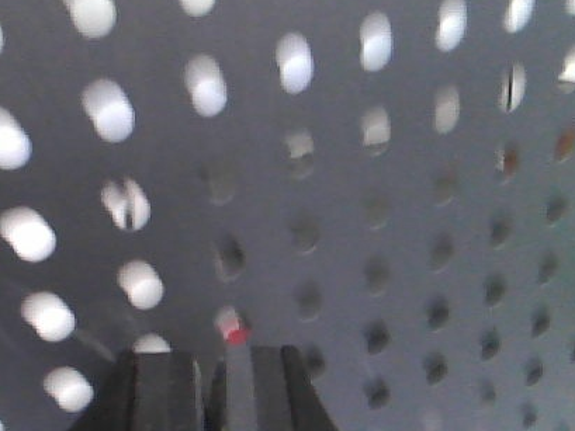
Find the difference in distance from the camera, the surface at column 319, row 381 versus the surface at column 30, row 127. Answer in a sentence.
How much farther the surface at column 319, row 381 is than the surface at column 30, row 127 from the camera: 0.05 m.

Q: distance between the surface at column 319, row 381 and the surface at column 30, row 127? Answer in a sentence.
The distance separating the surface at column 319, row 381 and the surface at column 30, row 127 is roughly 0.08 m.

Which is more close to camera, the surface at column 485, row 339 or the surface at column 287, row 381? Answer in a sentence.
Weighing the surface at column 485, row 339 against the surface at column 287, row 381 for camera distance, the nearer is the surface at column 287, row 381.

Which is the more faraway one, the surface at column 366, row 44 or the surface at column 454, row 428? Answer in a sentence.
Ranking the surface at column 366, row 44 and the surface at column 454, row 428 by depth, the farther comes out as the surface at column 454, row 428.

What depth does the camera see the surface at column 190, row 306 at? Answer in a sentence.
As far as I can tell, the surface at column 190, row 306 is 0.13 m from the camera.

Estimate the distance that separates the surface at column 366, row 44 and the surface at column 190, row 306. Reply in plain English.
Straight-line distance, the surface at column 366, row 44 to the surface at column 190, row 306: 0.06 m.

